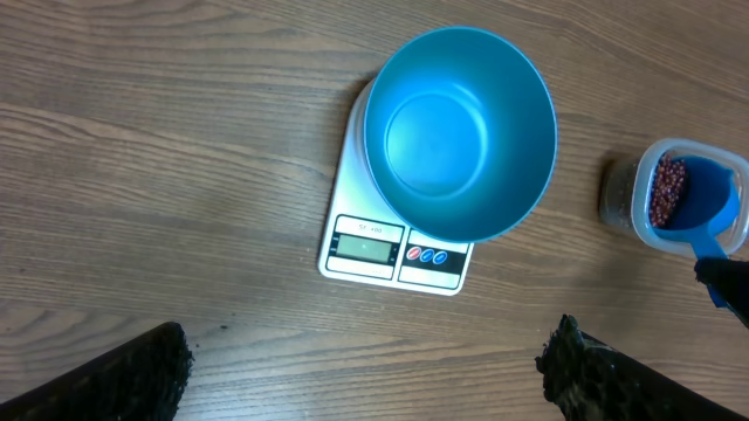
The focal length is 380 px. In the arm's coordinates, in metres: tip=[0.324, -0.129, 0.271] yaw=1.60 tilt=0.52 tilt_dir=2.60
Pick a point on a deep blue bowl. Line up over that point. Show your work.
Deep blue bowl: at (461, 118)
Where the gripper would land: (288, 240)
Error right in the image ≈ 0.160 m
Error up in the image ≈ 0.118 m
Image right, in the arm's axes = (cos(yaw), sin(yaw)) = (cos(1.60), sin(1.60)) = (-0.029, 1.000)
Image up, in the arm's axes = (-sin(yaw), cos(yaw)) = (-1.000, -0.029)
Move = error right × image right + error up × image up = 0.160 × (-0.029, 1.000) + 0.118 × (-1.000, -0.029) = (-0.123, 0.157) m
Target = tip + move = (0.324, -0.129) + (-0.123, 0.157) = (0.201, 0.028) m
Distance to move = √((-0.123)² + 0.157²) = 0.199 m
Lined up already (within 0.02 m)? 0.199 ≥ 0.02, so no
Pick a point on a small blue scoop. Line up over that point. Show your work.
Small blue scoop: at (703, 218)
Where the gripper would land: (288, 240)
Error right in the image ≈ 0.409 m
Error up in the image ≈ 0.024 m
Image right, in the arm's axes = (cos(yaw), sin(yaw)) = (cos(1.60), sin(1.60)) = (-0.029, 1.000)
Image up, in the arm's axes = (-sin(yaw), cos(yaw)) = (-1.000, -0.029)
Move = error right × image right + error up × image up = 0.409 × (-0.029, 1.000) + 0.024 × (-1.000, -0.029) = (-0.036, 0.408) m
Target = tip + move = (0.324, -0.129) + (-0.036, 0.408) = (0.288, 0.279) m
Distance to move = √((-0.036)² + 0.408²) = 0.410 m
Lined up already (within 0.02 m)? 0.410 ≥ 0.02, so no
